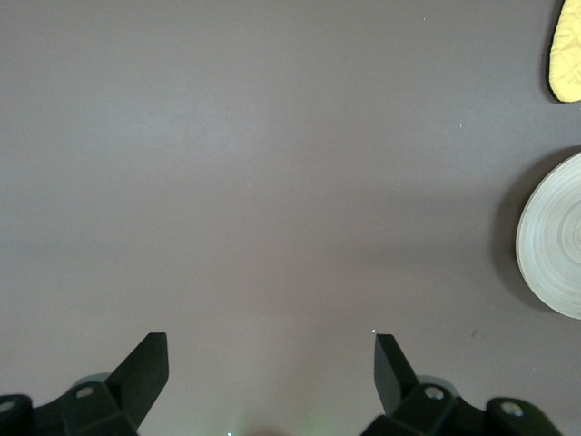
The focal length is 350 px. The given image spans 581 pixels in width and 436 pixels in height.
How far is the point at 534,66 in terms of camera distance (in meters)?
0.568

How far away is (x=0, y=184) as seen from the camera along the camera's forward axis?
0.625 m

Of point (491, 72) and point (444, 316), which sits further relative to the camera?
point (444, 316)

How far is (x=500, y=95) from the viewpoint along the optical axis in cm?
57.7

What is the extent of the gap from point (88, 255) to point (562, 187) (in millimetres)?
832

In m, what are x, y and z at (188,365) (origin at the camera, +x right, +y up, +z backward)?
(-0.204, -0.279, -0.680)

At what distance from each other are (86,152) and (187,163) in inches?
7.05

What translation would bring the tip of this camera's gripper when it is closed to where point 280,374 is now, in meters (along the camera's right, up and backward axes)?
(-0.014, -0.233, -0.514)

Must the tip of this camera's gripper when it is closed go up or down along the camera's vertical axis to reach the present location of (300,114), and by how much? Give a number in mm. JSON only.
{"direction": "up", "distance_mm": 241}

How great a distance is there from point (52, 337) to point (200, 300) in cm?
30.6

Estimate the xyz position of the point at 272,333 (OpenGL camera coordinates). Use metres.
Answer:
(-0.039, -0.211, -0.663)

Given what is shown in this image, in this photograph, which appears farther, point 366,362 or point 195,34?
point 366,362

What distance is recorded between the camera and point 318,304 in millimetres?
650

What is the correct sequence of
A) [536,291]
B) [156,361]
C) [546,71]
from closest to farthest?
1. [156,361]
2. [546,71]
3. [536,291]

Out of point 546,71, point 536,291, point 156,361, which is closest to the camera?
point 156,361

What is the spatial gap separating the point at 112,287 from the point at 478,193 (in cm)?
68.5

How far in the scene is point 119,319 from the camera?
2.185ft

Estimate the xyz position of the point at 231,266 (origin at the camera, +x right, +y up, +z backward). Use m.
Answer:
(-0.112, -0.081, -0.641)

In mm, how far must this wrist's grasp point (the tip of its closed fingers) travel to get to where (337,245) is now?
473

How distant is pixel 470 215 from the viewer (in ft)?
2.013

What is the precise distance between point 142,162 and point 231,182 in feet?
0.518

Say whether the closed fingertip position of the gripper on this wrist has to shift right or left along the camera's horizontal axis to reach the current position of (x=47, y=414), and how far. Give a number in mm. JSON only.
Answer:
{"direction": "left", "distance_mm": 62}

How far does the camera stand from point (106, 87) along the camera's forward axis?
59.0 cm

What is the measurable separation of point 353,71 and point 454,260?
372 mm

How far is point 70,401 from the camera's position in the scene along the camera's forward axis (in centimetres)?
10.1

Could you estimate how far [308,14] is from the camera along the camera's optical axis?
0.562m

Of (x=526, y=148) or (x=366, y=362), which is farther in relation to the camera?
(x=366, y=362)
